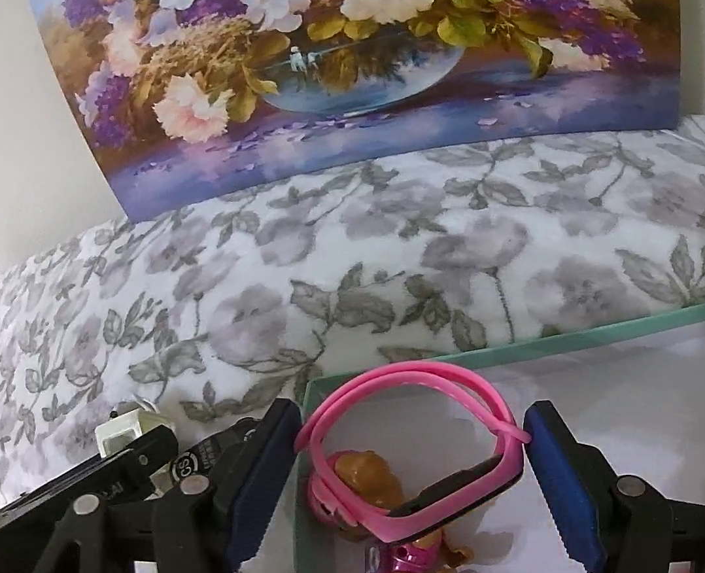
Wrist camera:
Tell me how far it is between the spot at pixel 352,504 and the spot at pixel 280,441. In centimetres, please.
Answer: 2.7 centimetres
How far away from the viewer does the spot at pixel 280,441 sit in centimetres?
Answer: 10.4 centimetres
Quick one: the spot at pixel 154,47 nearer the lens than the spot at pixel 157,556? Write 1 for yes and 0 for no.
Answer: 0
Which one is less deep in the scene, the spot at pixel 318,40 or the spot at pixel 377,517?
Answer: The spot at pixel 377,517
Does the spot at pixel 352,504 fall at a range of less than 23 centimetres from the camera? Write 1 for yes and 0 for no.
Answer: 1
